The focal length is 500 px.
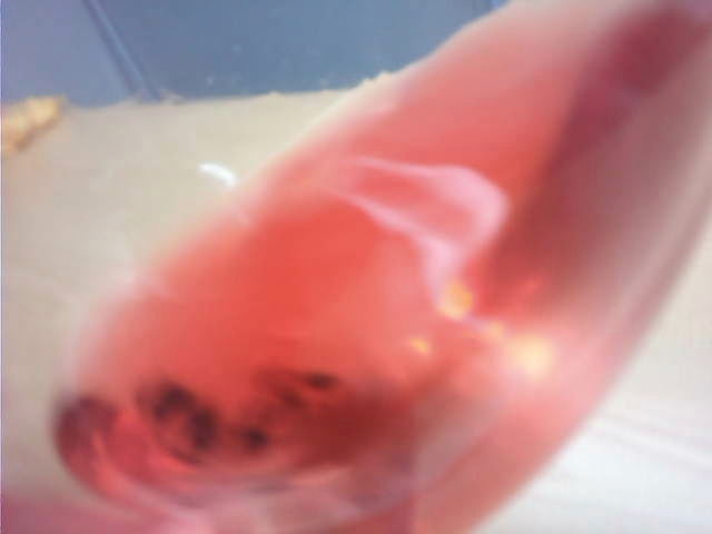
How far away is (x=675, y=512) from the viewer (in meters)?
0.193

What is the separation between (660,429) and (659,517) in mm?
38

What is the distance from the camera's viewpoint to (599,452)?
0.218 metres

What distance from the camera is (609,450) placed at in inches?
8.56

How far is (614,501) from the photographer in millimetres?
202

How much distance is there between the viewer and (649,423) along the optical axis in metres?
0.221

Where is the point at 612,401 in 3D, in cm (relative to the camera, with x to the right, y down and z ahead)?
(11.5, 6.2, 23.4)

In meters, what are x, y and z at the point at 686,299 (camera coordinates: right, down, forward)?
(0.168, 0.018, 0.263)

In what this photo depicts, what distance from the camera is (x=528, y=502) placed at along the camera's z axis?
0.211m

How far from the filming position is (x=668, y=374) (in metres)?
0.235

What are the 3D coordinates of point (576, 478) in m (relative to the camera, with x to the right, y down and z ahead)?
(0.090, 0.089, 0.213)

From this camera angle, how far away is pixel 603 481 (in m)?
0.209

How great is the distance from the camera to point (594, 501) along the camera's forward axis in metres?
0.204
